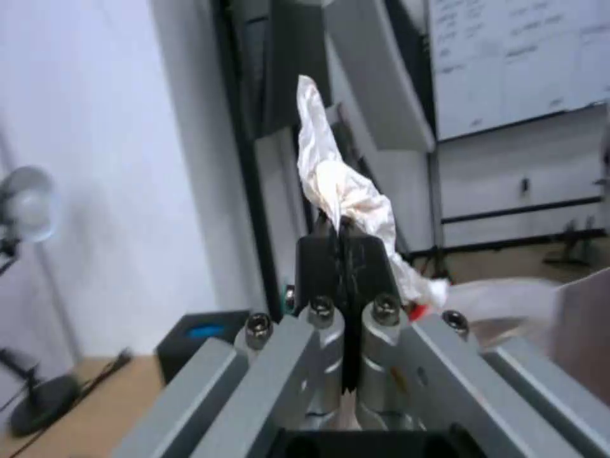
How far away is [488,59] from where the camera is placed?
231.2 centimetres

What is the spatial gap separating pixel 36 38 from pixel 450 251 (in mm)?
2984

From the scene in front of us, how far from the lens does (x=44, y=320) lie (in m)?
0.92

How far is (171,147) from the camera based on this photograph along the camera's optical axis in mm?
724

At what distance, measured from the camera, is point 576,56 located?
7.222ft

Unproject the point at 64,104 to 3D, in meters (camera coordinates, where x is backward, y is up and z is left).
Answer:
(-0.764, 0.227, 0.599)

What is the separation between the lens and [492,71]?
232.3cm

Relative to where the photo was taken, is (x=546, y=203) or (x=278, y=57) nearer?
(x=278, y=57)

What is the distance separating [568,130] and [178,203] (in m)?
2.95

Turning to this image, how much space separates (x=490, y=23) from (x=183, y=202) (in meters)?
2.46

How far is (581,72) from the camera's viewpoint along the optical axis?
2210 mm

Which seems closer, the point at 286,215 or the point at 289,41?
the point at 289,41

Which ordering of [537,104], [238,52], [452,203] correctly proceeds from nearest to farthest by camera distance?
[238,52], [537,104], [452,203]

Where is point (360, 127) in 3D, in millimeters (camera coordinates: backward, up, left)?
(-2822, 674, -501)

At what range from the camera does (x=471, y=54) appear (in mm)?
2323

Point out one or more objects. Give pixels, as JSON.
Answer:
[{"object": "crumpled tissue", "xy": [336, 184]}]

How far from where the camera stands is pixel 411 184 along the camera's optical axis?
2823 millimetres

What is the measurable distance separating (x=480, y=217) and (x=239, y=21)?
8.750 ft
